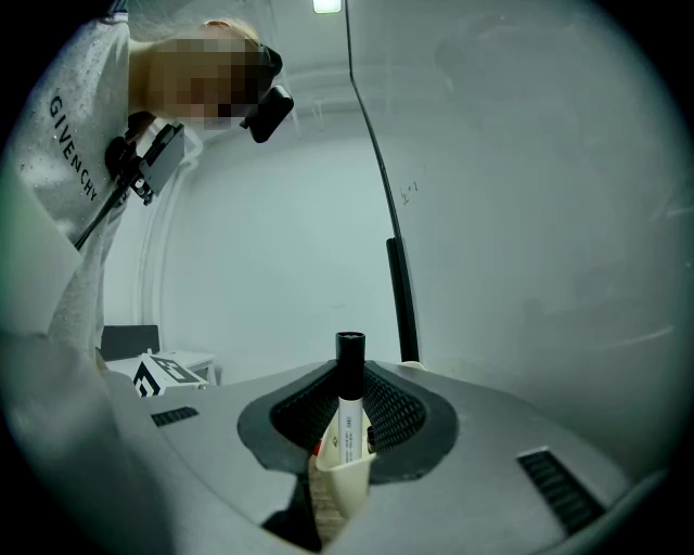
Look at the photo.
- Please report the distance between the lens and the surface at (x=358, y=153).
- 158.3cm.
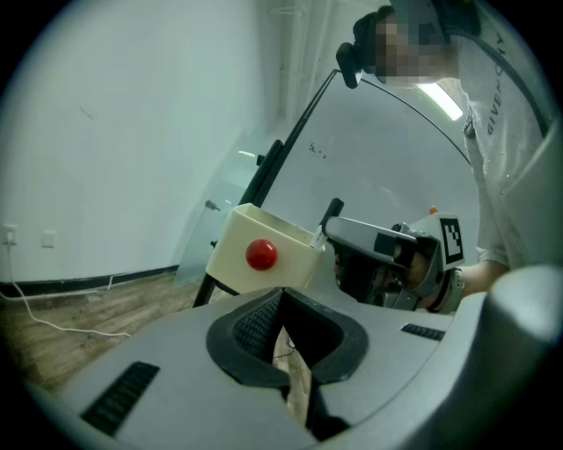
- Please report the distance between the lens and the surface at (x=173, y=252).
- 145.7cm.
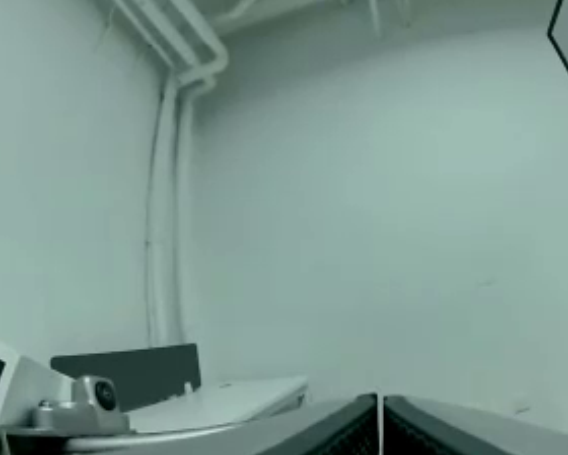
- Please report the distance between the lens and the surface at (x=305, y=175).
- 209.5cm.
